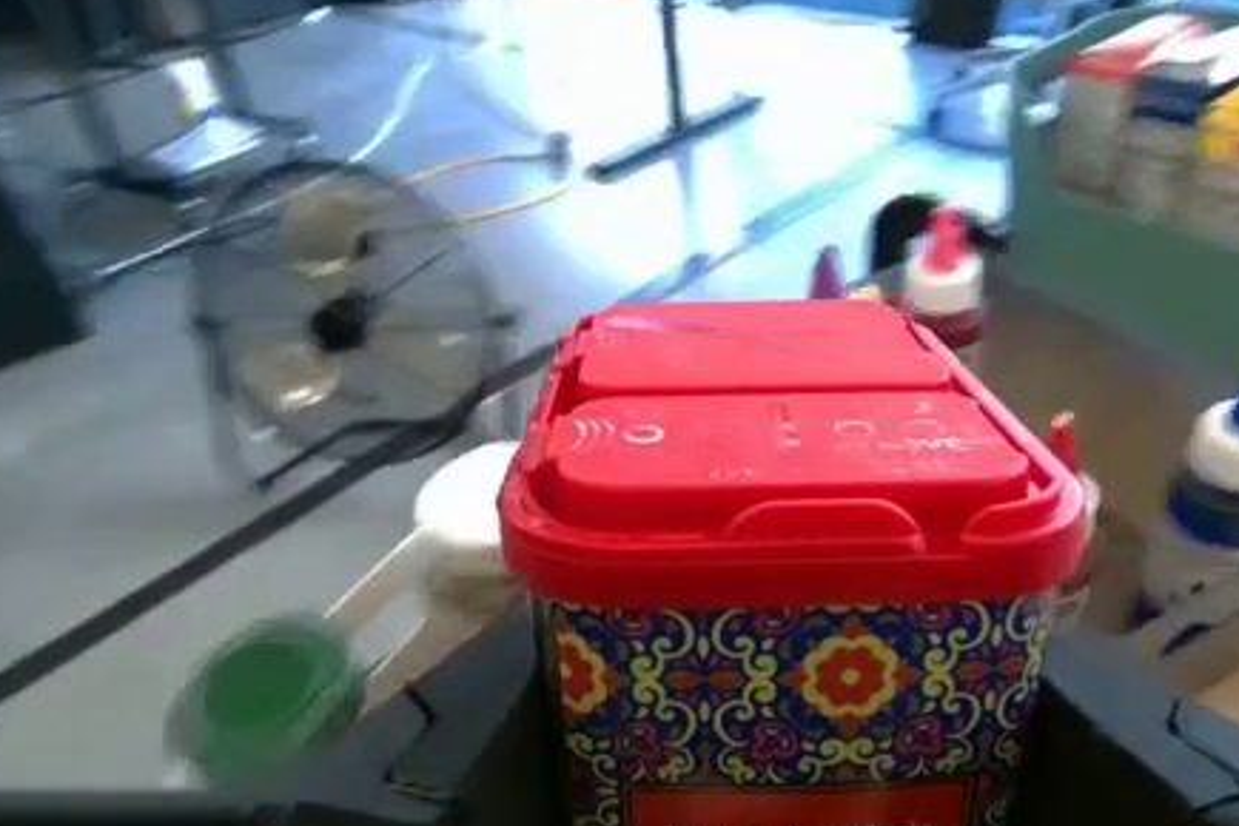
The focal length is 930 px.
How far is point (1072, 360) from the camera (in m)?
0.38
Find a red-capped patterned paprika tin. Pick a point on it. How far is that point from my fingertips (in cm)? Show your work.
Where the fingertips would meet: pixel (757, 618), depth ~ 11.0 cm
Red-capped patterned paprika tin: pixel (793, 619), depth ~ 7.0 cm
Forward = object depth - fingertip depth = 7.0 - 11.0 = -4.0 cm
Right of the fingertips ~ -0.1 cm
Down from the fingertips ~ -0.7 cm
Straight-line distance = sqrt(forward**2 + right**2 + down**2) = sqrt((-4.0)**2 + (-0.1)**2 + (-0.7)**2) = 4.1 cm
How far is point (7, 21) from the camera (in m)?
3.16
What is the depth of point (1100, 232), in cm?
45.0
